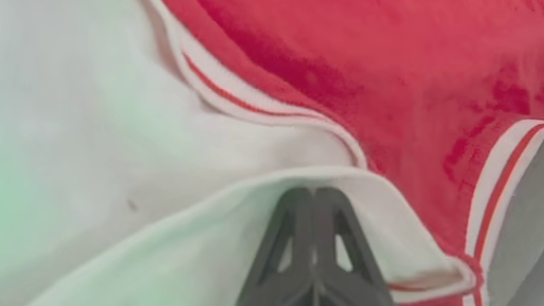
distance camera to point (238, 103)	126 mm
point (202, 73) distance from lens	124 mm
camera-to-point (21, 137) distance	103 mm
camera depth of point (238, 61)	133 mm
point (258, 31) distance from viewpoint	145 mm
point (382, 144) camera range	170 mm
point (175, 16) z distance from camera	125 mm
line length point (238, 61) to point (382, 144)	61 mm
